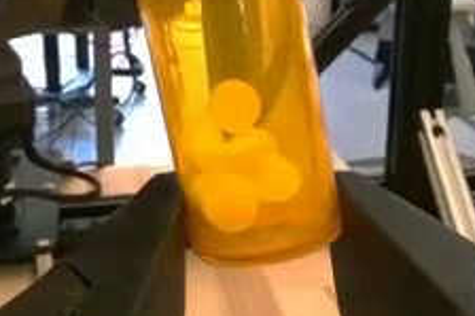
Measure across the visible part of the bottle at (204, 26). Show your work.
Real span: about 2.3 cm
Opposite edges: (149, 40), (302, 2)
Span in pixels = sqrt((302 - 149)^2 + (40 - 2)^2) = 158 px
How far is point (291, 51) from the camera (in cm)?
9.9
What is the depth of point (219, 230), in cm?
9.8
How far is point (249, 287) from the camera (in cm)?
51.1
